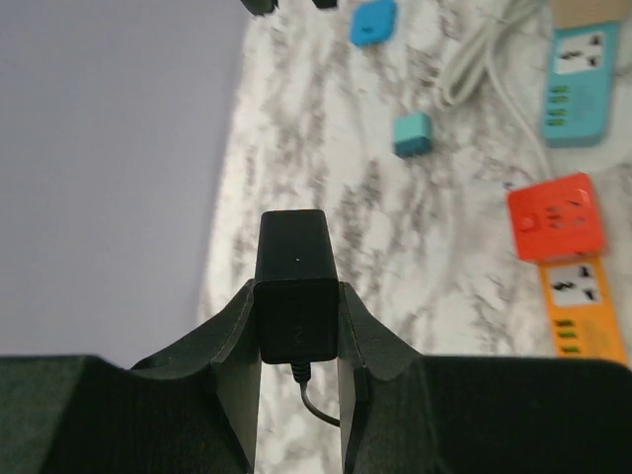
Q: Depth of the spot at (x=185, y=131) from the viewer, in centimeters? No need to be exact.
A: 67 centimeters
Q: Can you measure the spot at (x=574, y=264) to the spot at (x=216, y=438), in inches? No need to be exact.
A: 14 inches
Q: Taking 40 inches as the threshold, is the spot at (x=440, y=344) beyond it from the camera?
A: Nope
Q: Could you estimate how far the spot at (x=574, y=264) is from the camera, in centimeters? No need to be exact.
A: 33 centimeters
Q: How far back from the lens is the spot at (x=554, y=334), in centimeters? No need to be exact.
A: 34 centimeters
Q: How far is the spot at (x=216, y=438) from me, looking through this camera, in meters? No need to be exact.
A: 0.07 meters
